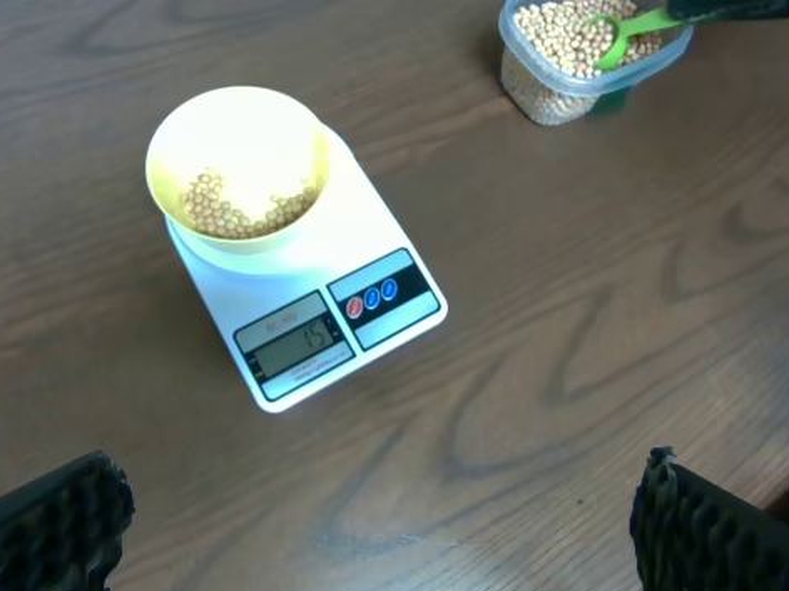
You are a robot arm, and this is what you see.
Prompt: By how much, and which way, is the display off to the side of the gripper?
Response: 5.8 cm to the left.

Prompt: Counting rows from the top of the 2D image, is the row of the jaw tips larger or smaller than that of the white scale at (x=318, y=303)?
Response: Larger.

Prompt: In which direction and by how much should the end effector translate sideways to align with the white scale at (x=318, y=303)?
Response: 4.8 cm to the left.

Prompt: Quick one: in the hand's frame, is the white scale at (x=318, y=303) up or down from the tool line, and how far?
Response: 9.8 cm down.

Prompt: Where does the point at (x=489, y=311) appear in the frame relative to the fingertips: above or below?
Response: Above.

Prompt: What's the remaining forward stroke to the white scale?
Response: Approx. 27.3 cm.

